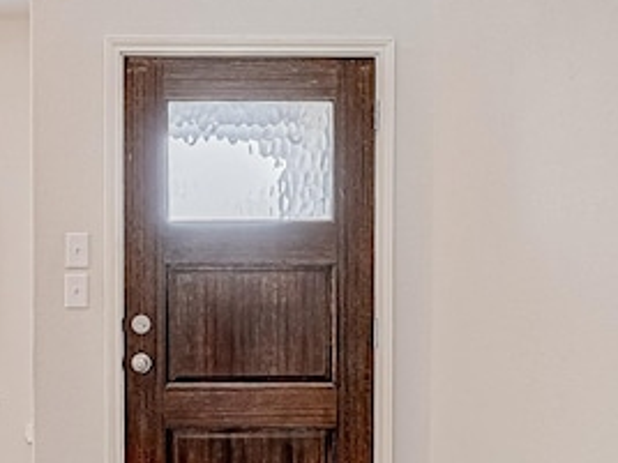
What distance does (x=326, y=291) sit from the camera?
2828mm

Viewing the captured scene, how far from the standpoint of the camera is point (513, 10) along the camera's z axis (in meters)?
2.22

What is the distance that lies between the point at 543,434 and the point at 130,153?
5.36 feet

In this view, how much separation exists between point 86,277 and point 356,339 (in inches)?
38.4

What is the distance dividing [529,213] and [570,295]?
0.32 m

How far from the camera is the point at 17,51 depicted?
427 cm

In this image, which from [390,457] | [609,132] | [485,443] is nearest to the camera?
[609,132]

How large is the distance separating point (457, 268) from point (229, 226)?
0.79 meters

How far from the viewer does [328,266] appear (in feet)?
9.27

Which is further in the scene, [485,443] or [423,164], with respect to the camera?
[423,164]

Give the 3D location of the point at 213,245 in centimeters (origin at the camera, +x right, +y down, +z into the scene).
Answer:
(-34, 5, 277)

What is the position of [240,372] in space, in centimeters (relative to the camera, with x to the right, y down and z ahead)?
(-25, 50, 277)

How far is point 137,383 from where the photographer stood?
2702mm

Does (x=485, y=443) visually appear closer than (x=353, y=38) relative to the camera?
Yes

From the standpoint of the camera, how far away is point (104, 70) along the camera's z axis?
2.74m

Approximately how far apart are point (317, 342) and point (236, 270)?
38cm

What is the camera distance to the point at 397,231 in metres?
2.86

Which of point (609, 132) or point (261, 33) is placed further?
point (261, 33)

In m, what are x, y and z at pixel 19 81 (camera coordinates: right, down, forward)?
(-1.59, -0.82, 4.26)

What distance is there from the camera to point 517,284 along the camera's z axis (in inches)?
82.5

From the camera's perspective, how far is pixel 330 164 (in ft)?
9.37

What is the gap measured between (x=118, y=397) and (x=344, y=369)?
2.64 feet

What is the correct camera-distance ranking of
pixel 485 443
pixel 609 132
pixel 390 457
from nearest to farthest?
pixel 609 132, pixel 485 443, pixel 390 457
